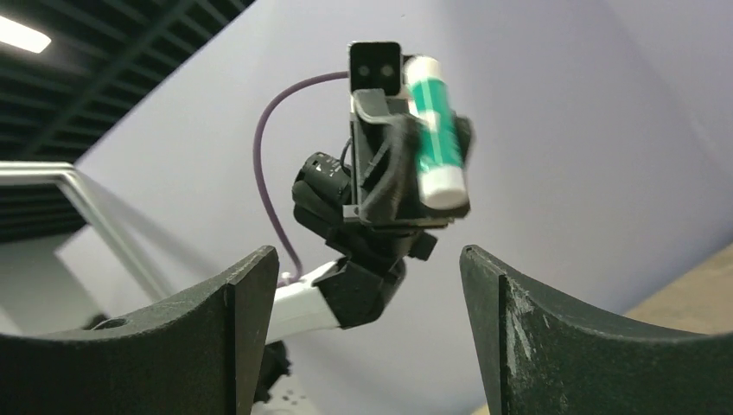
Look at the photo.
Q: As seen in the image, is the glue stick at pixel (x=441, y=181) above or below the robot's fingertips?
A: above
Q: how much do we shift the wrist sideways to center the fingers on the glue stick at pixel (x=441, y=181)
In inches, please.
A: 1.2 right
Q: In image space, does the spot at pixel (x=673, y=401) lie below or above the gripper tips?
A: below
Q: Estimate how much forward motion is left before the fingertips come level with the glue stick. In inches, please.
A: 1.4
